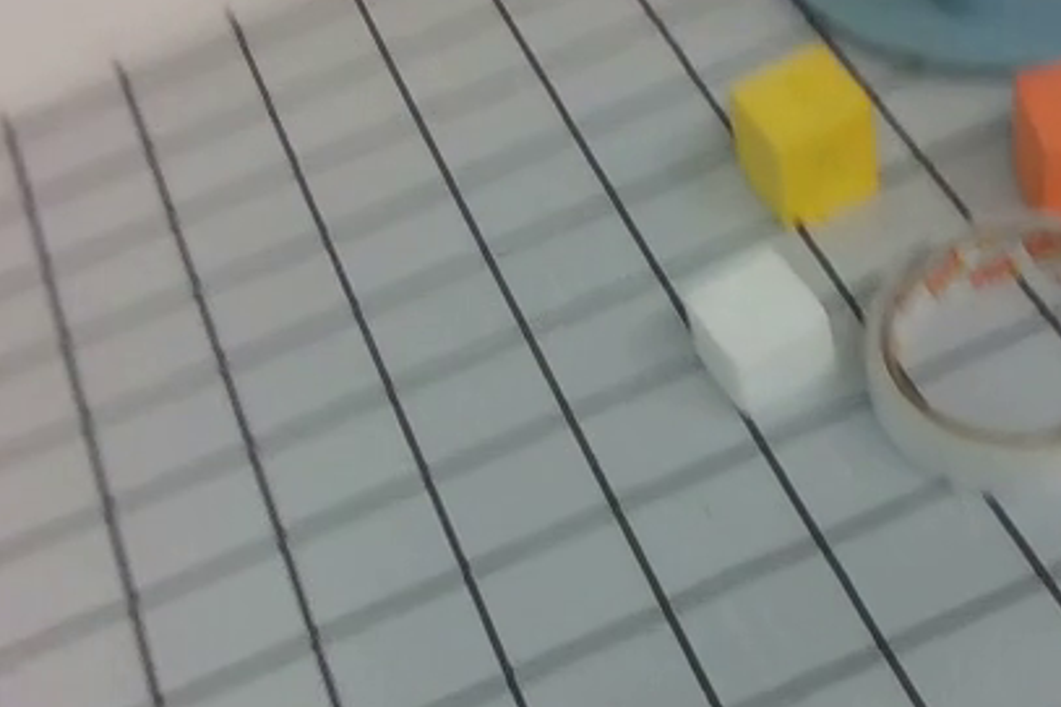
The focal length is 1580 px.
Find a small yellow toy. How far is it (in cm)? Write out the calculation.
Position in the image: (806, 134)
Endpoints: (772, 67), (841, 207)
Span in pixels = sqrt((841 - 772)**2 + (207 - 67)**2) = 156 px
Real span ~ 5.0 cm
Distance = focal length * real span / span in pixels = 1580 * 5.0 / 156 = 50.6 cm
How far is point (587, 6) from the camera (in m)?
0.617
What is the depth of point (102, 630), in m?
0.482
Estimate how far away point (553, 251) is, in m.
0.543
